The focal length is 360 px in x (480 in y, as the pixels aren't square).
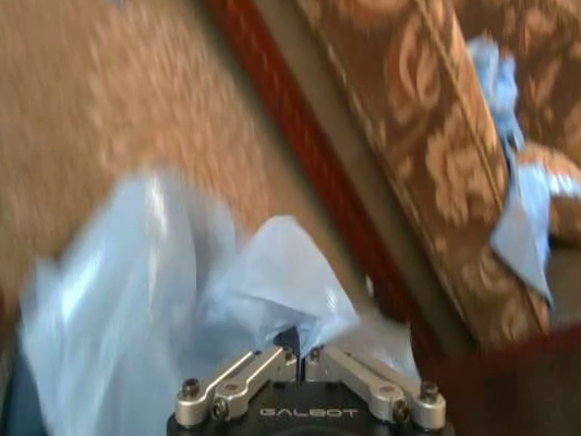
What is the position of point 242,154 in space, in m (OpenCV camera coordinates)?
(-0.113, -0.112, 0.834)

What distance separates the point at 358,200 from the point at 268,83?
318 mm

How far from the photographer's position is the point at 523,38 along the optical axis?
1.23 metres

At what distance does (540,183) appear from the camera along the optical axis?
1.10 m

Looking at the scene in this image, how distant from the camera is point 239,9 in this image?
0.73 meters

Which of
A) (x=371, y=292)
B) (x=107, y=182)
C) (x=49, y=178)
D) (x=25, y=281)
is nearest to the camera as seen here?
(x=25, y=281)

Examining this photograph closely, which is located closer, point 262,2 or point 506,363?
point 506,363

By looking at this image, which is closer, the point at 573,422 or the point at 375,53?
the point at 573,422

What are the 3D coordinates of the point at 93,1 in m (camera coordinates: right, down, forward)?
(-0.337, -0.277, 0.596)

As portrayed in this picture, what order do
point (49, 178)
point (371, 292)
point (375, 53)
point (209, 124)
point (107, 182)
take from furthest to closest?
1. point (371, 292)
2. point (209, 124)
3. point (375, 53)
4. point (107, 182)
5. point (49, 178)

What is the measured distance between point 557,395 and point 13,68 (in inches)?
33.43

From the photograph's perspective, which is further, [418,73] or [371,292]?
[371,292]

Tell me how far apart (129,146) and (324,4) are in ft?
1.25

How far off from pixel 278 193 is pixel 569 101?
1184 mm

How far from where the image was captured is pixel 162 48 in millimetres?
708

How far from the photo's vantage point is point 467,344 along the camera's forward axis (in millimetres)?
1083

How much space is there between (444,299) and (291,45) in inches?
26.51

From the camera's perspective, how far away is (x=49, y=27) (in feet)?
1.68

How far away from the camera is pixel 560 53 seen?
1274 mm

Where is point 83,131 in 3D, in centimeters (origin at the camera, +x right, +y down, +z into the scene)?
(-30.5, -9.6, 51.2)

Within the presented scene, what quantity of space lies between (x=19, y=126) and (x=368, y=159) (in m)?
0.67

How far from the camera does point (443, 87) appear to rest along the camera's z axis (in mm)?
688

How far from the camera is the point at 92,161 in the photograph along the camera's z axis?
1.678 ft
